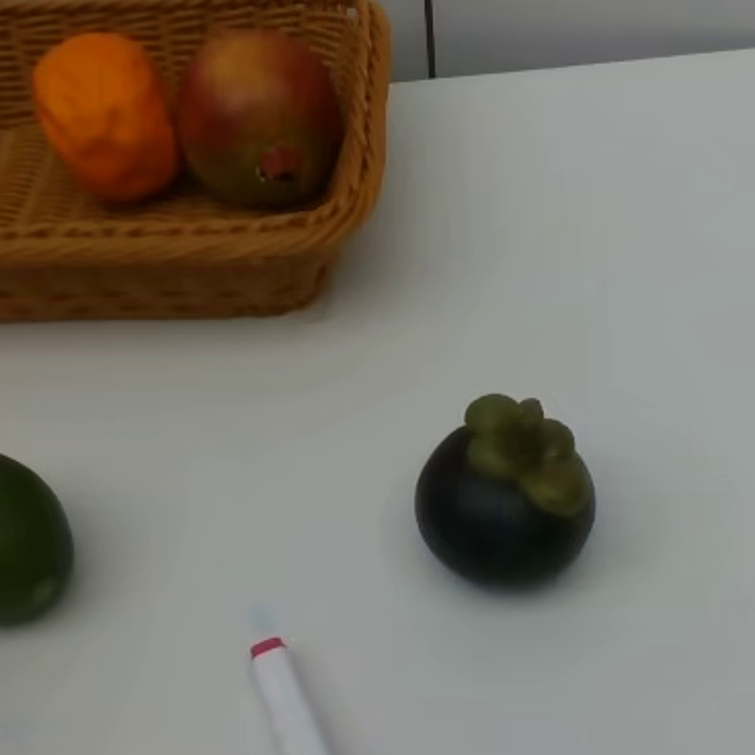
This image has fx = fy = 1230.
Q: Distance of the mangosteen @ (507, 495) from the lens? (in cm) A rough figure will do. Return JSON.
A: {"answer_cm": 40}
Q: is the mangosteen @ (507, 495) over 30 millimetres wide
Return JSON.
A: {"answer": true}
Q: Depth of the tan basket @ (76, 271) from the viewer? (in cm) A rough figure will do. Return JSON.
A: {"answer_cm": 50}
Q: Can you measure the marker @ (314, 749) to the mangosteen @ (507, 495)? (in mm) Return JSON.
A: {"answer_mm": 101}
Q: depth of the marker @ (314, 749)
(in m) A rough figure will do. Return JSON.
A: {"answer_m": 0.39}
